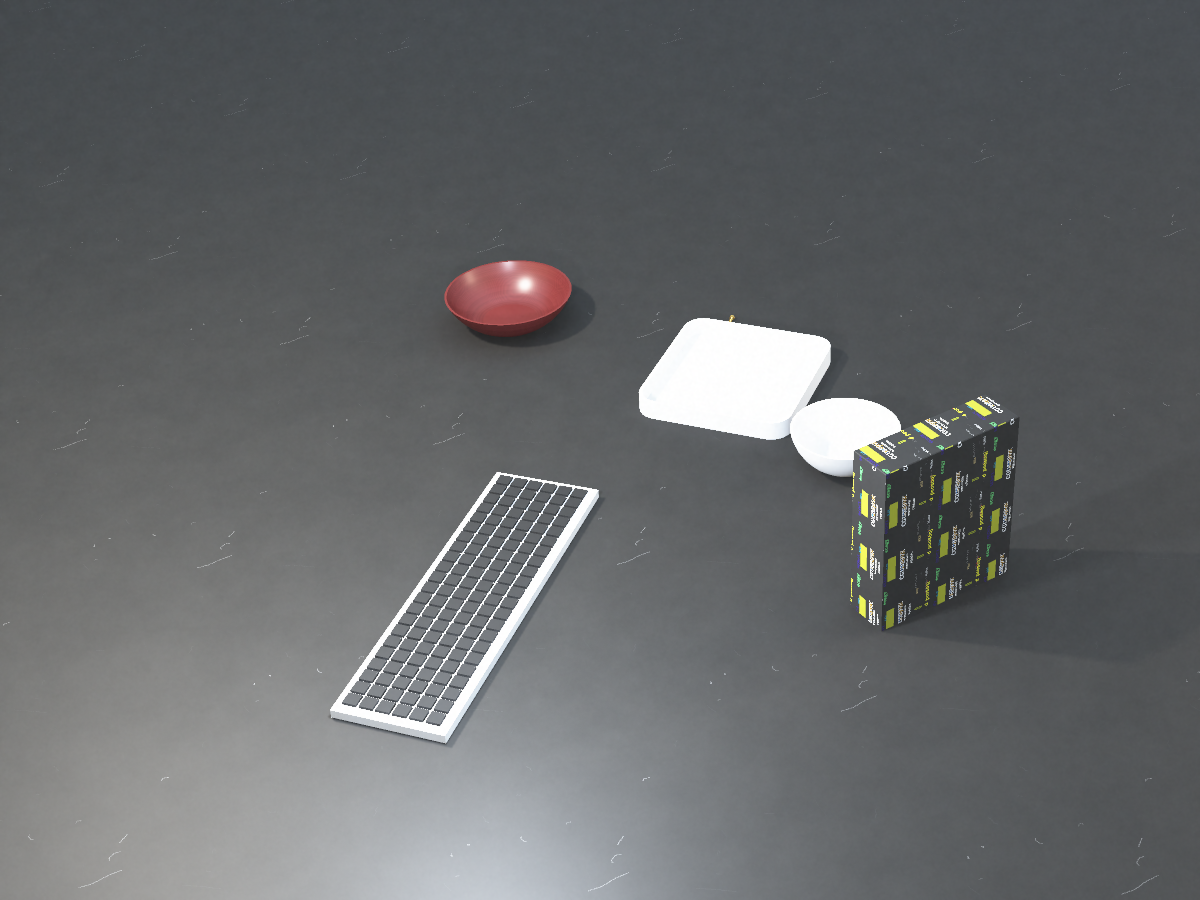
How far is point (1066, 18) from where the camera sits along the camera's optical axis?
3.34 meters

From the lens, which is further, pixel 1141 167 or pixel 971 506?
pixel 1141 167

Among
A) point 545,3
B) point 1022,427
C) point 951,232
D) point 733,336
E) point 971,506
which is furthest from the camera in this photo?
point 545,3

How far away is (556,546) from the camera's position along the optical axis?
86.14 inches

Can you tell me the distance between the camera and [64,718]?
79.58 inches

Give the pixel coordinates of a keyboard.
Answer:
(465, 608)

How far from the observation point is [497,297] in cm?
266.0

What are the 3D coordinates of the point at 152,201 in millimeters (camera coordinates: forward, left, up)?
(2980, 687, 382)

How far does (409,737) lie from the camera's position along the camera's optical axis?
77.42 inches

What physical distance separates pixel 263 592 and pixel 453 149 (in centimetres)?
110.4

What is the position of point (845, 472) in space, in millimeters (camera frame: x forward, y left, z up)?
(2252, -285, -26)

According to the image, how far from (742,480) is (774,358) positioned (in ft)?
0.87

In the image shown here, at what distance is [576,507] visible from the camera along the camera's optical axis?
224.2cm

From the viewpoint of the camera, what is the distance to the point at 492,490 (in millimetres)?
2278

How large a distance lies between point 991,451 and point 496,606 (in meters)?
0.55

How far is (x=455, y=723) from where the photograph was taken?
6.459 feet

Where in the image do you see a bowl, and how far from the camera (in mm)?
[839, 432], 2340 mm

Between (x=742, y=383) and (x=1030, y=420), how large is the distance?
14.19 inches

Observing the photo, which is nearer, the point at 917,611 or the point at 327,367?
the point at 917,611
